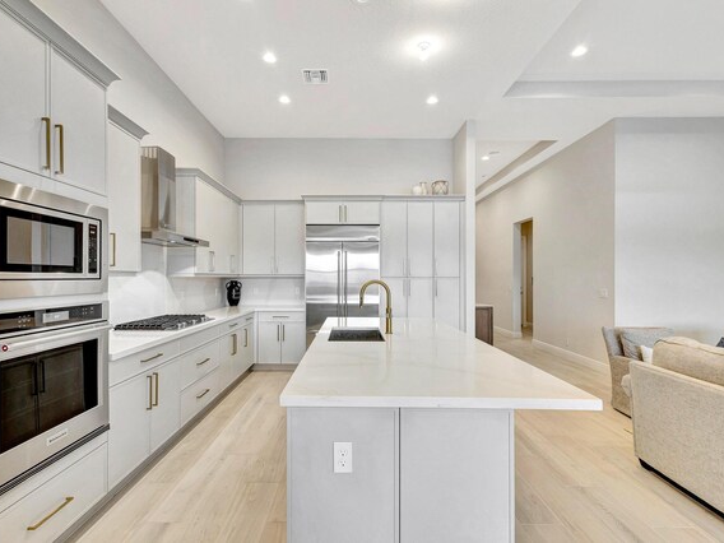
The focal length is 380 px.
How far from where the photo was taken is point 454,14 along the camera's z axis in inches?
108

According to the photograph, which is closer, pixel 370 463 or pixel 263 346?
pixel 370 463

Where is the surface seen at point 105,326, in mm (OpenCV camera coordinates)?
(-1322, 285, 1895)

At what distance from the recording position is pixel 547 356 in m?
5.86

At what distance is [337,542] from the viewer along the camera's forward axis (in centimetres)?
133

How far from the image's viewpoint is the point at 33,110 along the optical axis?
1.49 m

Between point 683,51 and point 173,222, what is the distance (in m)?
4.89

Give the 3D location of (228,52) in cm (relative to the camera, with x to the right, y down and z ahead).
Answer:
(-115, -188, 321)

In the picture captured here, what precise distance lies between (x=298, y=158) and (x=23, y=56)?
13.2 ft

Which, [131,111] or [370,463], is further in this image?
[131,111]

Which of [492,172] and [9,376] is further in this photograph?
[492,172]

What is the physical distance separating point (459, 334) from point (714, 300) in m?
4.17

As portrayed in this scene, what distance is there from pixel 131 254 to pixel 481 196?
307 inches

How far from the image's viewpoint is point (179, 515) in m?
1.98

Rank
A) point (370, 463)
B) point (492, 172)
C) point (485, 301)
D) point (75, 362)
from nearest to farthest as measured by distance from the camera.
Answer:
point (370, 463), point (75, 362), point (492, 172), point (485, 301)

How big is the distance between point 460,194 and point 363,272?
5.26 ft

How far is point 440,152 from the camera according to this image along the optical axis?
17.6 ft

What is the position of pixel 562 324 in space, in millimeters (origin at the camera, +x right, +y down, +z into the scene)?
(2963, 782, 5716)

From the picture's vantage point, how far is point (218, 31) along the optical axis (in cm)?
292

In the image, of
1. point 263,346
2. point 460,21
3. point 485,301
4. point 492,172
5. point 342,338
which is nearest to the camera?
point 342,338

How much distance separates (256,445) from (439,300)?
9.30 feet

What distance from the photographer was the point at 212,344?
3.46 m

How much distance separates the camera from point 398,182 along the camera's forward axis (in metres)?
5.38
